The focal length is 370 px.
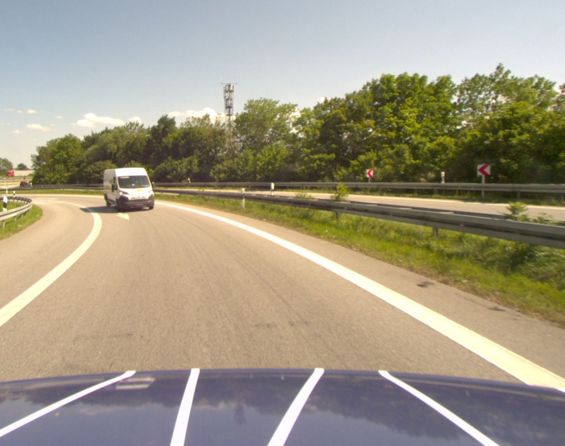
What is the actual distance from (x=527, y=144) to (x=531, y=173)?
1.32m

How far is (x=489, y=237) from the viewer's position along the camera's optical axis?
6.87 metres

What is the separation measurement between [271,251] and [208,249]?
60.4 inches

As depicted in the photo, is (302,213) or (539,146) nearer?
(302,213)

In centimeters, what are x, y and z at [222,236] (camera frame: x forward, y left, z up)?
(1056, 181, -39)

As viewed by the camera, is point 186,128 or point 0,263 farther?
point 186,128

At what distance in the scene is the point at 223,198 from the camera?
21.6m

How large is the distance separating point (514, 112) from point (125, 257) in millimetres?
21231

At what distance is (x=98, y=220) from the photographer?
15.9 m

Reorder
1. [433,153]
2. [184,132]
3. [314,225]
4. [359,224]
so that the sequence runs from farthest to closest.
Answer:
[184,132] → [433,153] → [314,225] → [359,224]

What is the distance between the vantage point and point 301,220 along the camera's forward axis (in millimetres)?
12850

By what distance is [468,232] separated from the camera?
7293 mm

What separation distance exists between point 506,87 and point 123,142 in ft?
196

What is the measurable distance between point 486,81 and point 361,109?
8.64 meters

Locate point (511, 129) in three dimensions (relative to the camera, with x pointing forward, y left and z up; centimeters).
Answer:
(2216, -1146, 505)

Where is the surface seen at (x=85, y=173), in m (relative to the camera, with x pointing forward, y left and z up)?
(63.48, 37.98, 9.23)

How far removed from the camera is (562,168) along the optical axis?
17320mm

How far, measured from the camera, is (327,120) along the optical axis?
3474cm

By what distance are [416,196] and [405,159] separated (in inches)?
160

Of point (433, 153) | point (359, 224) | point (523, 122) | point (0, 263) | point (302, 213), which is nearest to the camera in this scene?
point (0, 263)

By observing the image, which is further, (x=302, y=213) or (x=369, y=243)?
(x=302, y=213)

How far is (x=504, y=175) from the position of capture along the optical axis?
22306 millimetres

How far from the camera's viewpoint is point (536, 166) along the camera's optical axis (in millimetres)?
18045
